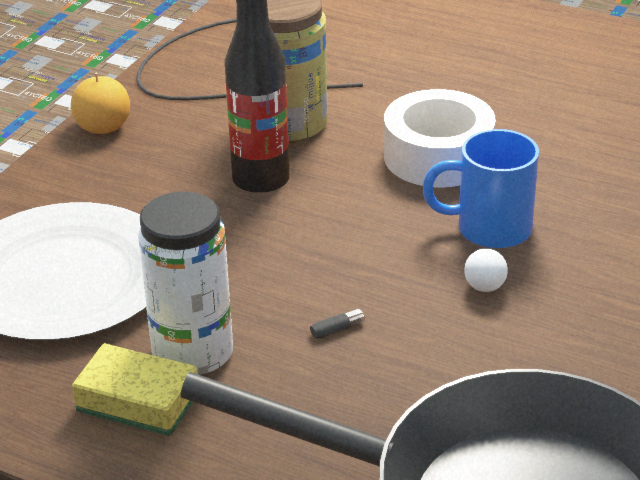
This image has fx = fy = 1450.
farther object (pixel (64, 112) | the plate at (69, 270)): pixel (64, 112)
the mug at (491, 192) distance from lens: 1.4 metres
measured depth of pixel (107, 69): 3.3 metres
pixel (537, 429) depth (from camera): 1.2 metres
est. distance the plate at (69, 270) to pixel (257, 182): 0.2 metres
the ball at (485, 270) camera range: 1.3 metres
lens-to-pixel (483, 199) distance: 1.4 metres
